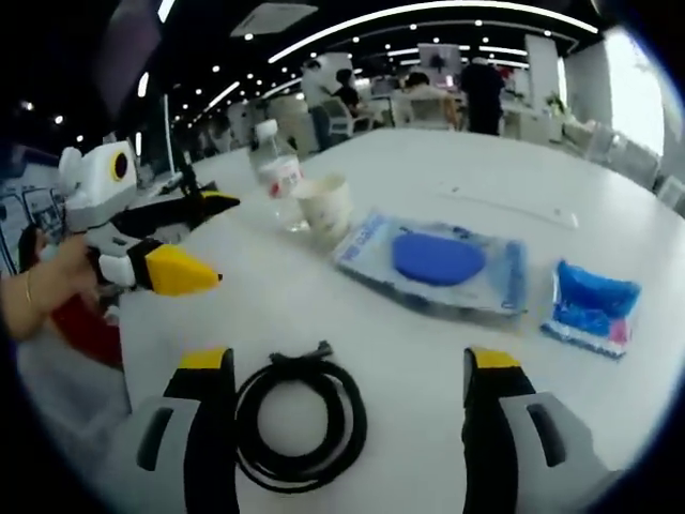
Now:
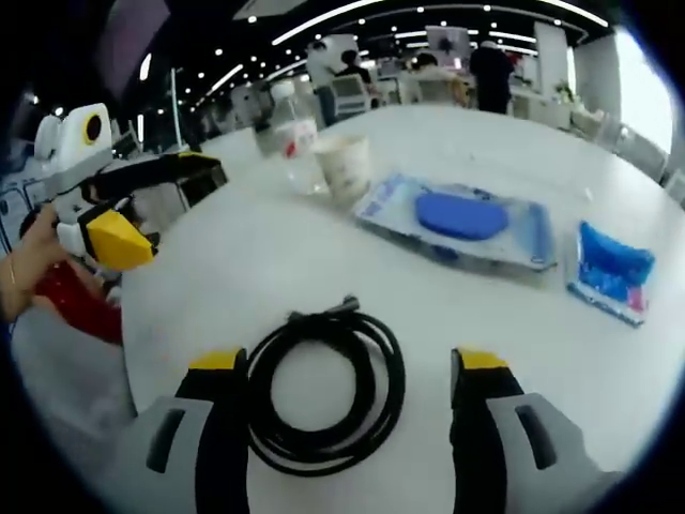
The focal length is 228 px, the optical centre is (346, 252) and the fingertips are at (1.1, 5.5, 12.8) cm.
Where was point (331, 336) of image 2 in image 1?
[307, 378]
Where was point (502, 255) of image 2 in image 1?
[473, 302]
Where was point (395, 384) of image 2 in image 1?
[358, 423]
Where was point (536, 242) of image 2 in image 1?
[510, 286]
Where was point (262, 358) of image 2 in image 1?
[249, 393]
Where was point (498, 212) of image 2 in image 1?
[474, 254]
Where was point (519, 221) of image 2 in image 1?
[495, 262]
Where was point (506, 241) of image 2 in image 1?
[480, 285]
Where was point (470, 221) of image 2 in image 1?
[444, 265]
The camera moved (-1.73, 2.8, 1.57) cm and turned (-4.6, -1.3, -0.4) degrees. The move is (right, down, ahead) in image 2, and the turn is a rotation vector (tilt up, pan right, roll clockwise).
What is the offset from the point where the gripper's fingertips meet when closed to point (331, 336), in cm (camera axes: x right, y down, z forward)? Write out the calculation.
Match in image 1: (307, 378)
Lens distortion: too large to triangulate
Estimated depth ≈ 15.1 cm
Right of the camera ≈ -1.1 cm
Down from the camera ≈ 5.9 cm
Offset = (right, down, depth) - fingertips = (-1.1, 5.9, 15.1) - (1.1, 5.5, 12.8) = (-2.2, 0.4, 2.3) cm
Between the fingers? no
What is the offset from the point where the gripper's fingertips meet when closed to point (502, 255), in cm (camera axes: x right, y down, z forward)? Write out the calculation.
Match in image 1: (473, 302)
Lens distortion: too large to triangulate
Estimated depth ≈ 16.1 cm
Right of the camera ≈ 13.3 cm
Down from the camera ≈ 0.2 cm
Offset = (right, down, depth) - fingertips = (13.3, 0.2, 16.1) - (1.1, 5.5, 12.8) = (12.2, -5.3, 3.3) cm
Between the fingers? no
